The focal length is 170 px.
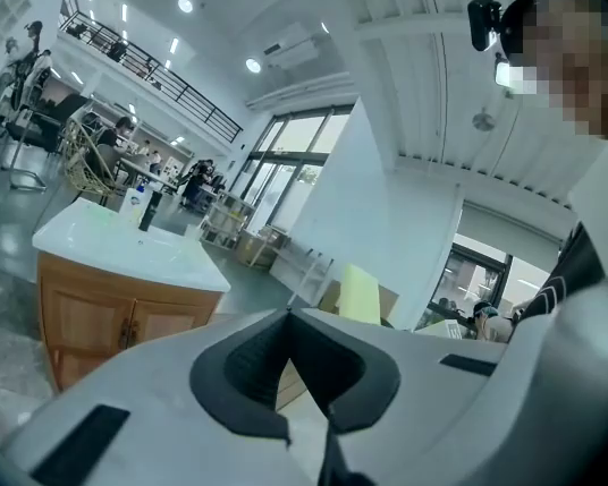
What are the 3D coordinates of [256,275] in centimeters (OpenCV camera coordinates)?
(-68.0, 49.1, 243.4)

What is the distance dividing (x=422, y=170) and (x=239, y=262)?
309.8 cm

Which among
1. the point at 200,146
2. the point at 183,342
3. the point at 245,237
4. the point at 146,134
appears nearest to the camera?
the point at 183,342

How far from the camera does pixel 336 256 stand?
260.2 cm

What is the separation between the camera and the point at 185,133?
4115 mm

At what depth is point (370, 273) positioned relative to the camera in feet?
7.580

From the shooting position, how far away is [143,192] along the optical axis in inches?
18.87

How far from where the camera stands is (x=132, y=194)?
0.445 m

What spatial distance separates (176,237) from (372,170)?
288.3 centimetres

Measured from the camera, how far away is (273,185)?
421.5cm

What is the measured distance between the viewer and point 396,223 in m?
2.291

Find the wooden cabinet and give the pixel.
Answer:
(106, 315)

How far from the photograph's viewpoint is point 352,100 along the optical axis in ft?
11.198

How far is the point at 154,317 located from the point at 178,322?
0.300 feet

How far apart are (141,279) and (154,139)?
6190 millimetres

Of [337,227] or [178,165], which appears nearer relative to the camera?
[337,227]

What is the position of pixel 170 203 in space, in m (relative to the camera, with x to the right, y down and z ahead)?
(-3.573, -1.017, 3.724)

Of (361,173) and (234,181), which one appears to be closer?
(361,173)
